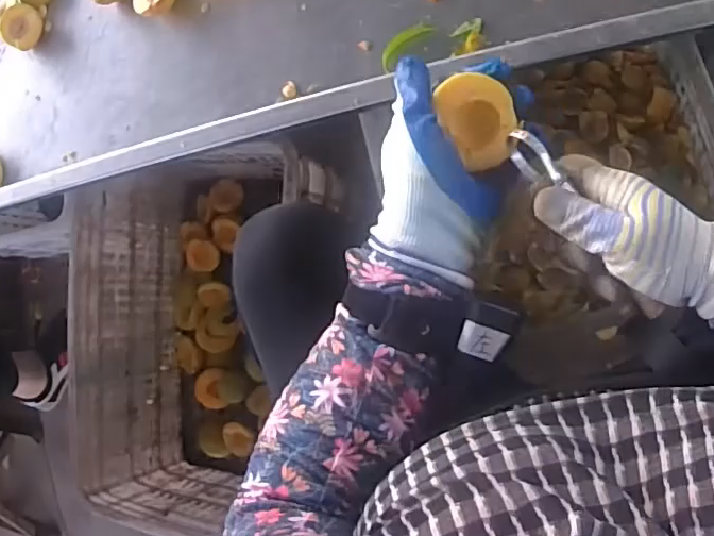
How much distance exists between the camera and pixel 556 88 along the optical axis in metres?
0.71

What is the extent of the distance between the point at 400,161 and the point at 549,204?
0.10m

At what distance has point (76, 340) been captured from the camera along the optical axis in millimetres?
860

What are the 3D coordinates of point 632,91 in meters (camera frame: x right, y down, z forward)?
(0.318, -0.199, 0.687)

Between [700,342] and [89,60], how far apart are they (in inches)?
27.02

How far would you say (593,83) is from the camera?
0.70 metres

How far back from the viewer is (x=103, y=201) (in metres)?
0.89

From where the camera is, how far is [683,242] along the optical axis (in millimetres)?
336

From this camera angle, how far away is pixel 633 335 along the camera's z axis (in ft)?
1.76

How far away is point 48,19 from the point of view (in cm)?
71.8

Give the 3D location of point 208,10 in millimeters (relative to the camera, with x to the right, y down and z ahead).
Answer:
(-160, -260, 627)

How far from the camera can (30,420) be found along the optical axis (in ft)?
4.00

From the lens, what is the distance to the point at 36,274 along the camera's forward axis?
1.24 m

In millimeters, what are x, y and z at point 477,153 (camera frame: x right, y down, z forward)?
(78, -74, 416)
